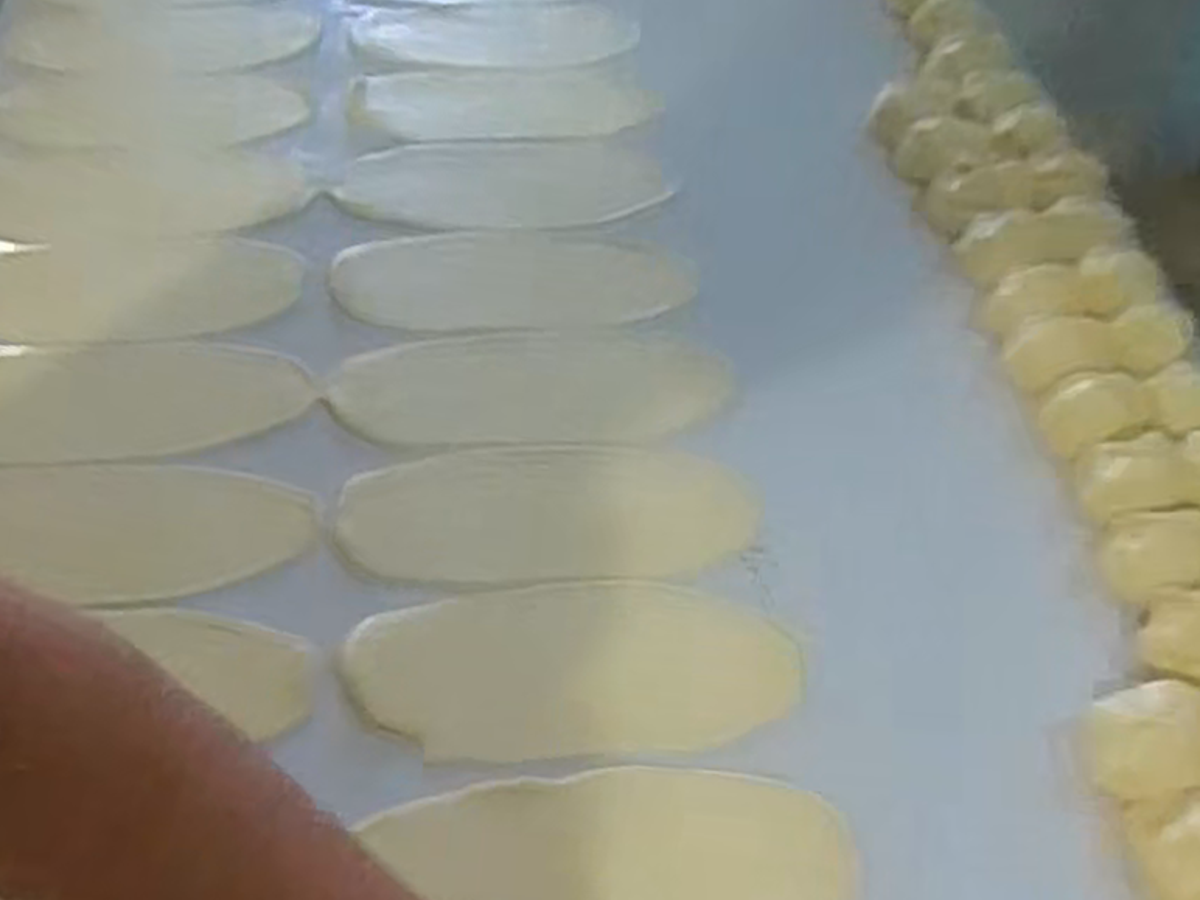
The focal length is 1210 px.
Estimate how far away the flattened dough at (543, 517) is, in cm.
64.3
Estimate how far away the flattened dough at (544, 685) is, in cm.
58.6
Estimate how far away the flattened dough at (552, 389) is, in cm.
70.7
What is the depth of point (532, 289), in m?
0.763
